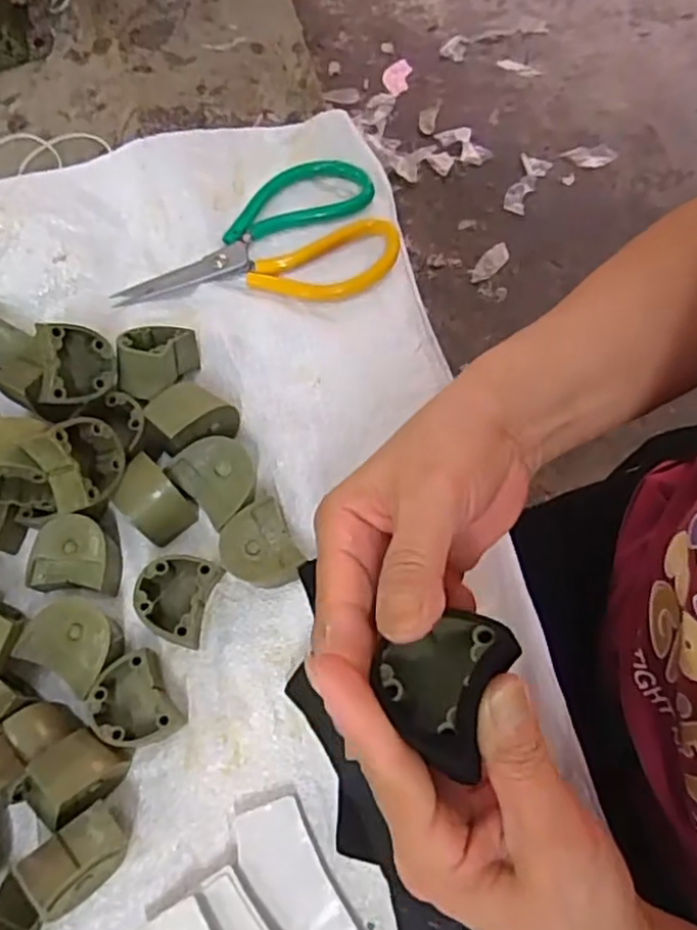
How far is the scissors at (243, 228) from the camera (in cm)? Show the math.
Opposite edges: (117, 292), (372, 286)
Actual size parallel to the image plane ≈ 17.7 cm
Size in the image = √((372 - 117)² + (292 - 286)²) = 255 px
Focal length ≈ 680 px
Distance from the camera = focal length · actual size / size in the image = 680 · 17.7 / 255 = 47.2 cm
